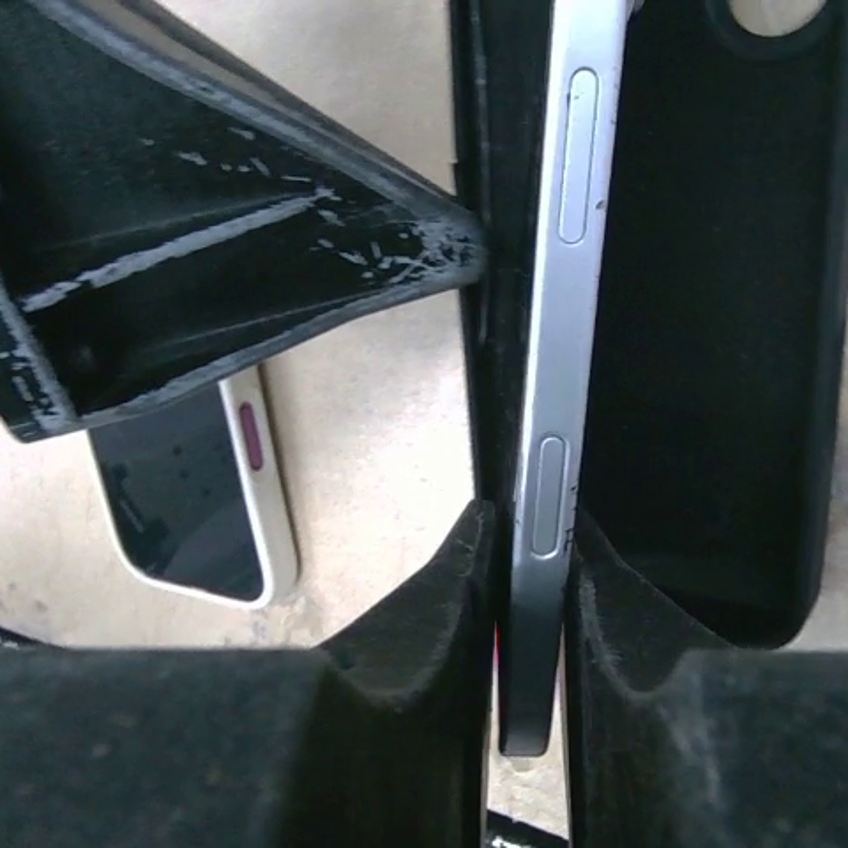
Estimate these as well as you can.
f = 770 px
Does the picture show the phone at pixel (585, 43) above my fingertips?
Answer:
Yes.
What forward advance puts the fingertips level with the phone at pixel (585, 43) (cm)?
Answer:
Projected onto the approach axis, the distance from the fingertips to the phone at pixel (585, 43) comes to 1.2 cm.
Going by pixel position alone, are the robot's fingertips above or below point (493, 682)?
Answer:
The robot's fingertips appear above point (493, 682) in the image.
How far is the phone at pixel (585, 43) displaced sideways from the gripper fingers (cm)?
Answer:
For the fingers to line up with the phone at pixel (585, 43), the hand should shift 0.8 cm right.
